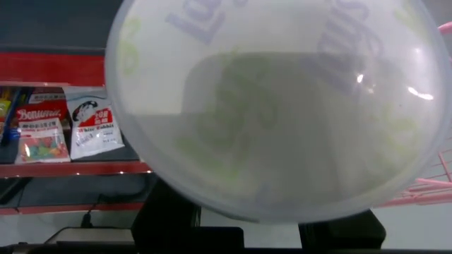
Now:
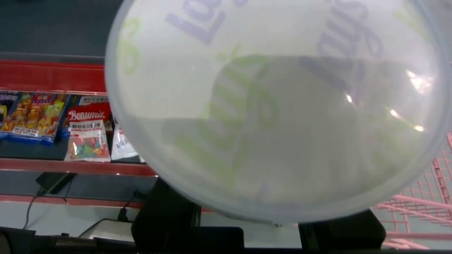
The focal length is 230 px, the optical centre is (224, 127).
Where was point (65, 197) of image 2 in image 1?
[17, 206]
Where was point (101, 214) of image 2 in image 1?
[60, 223]
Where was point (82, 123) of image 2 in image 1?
[34, 123]
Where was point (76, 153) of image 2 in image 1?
[29, 155]
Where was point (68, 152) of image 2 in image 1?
[19, 154]
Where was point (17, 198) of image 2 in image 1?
out of view
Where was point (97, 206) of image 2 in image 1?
[56, 212]
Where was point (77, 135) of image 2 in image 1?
[29, 136]
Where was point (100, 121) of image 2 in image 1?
[56, 120]
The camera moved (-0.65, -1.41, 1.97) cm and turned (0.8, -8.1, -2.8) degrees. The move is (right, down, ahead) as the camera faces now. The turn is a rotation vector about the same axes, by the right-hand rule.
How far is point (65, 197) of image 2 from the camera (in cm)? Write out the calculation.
Same point in image 1: (17, 206)
Lens distortion: small
With the camera's turn undone = (17, 206) rotated by (-0.8, 8.1, 2.8) degrees = (66, 193)
Disparity in y = 193 - 197 = -4 px, too small to triangulate
Estimated depth ≈ 101.6 cm
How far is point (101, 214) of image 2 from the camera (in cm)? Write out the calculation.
Same point in image 1: (60, 223)
Lens distortion: small
With the camera's turn undone = (60, 223) rotated by (-0.8, 8.1, 2.8) degrees = (100, 212)
Disparity in y = 212 - 214 = -2 px, too small to triangulate
Estimated depth ≈ 104.1 cm
